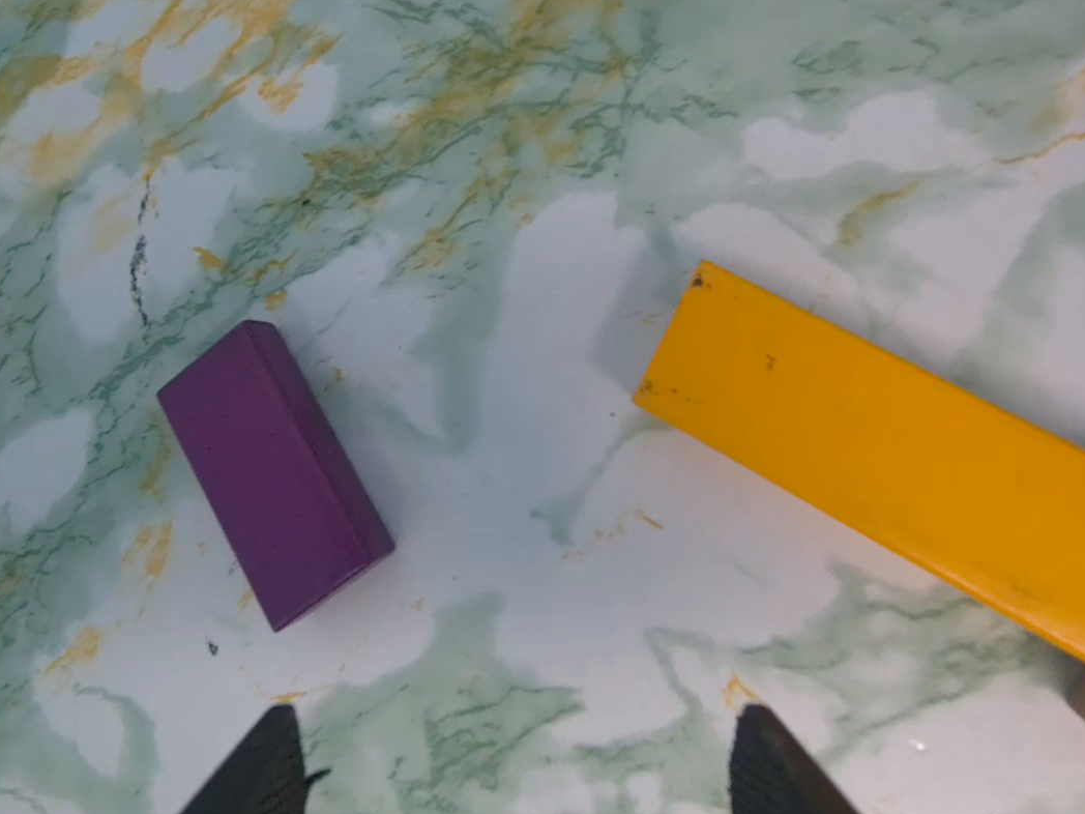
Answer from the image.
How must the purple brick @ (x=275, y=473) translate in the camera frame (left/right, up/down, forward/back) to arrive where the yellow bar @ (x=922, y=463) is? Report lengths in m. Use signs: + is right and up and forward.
(+0.124, +0.007, -0.032)

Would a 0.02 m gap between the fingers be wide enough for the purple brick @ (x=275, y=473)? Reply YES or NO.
NO

